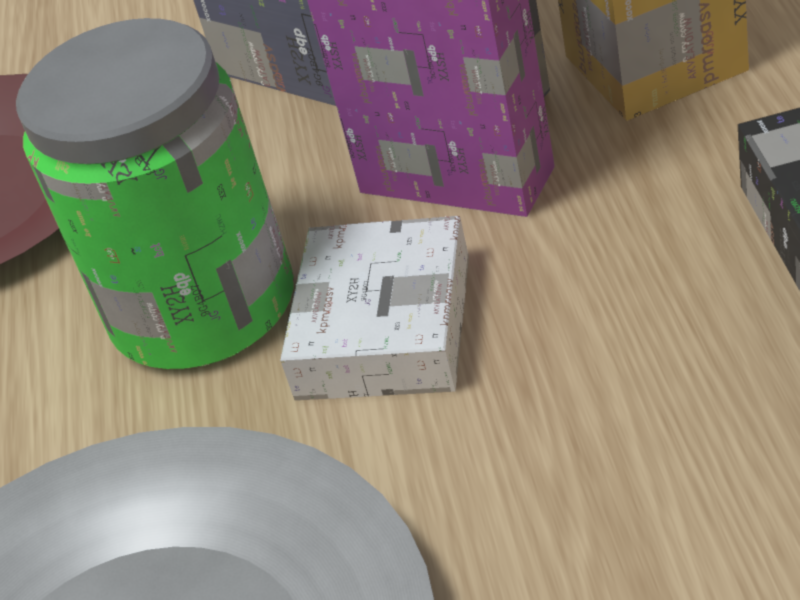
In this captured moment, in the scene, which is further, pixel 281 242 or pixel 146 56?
pixel 281 242

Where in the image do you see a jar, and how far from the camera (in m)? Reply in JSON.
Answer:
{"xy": [157, 191], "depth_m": 0.609}

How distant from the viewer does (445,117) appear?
68.7 cm

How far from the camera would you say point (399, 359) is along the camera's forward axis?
0.630 meters

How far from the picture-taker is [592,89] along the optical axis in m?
0.772

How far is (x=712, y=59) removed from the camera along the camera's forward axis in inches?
29.32

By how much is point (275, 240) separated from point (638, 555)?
0.710 feet

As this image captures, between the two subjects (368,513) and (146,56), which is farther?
(146,56)

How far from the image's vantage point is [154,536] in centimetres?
60.8

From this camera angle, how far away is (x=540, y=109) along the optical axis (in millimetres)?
704

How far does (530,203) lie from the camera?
28.01 inches

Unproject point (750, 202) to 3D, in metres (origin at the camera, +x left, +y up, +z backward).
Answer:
(-0.156, 0.043, -0.687)

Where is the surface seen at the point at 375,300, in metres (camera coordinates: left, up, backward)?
(0.010, 0.000, -0.651)

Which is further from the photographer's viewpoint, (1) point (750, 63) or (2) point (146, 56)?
(1) point (750, 63)

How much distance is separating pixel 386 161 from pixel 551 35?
0.476 ft

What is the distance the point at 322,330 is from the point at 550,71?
224 millimetres

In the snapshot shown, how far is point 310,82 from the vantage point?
80.2 cm

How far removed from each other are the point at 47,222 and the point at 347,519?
0.859 feet
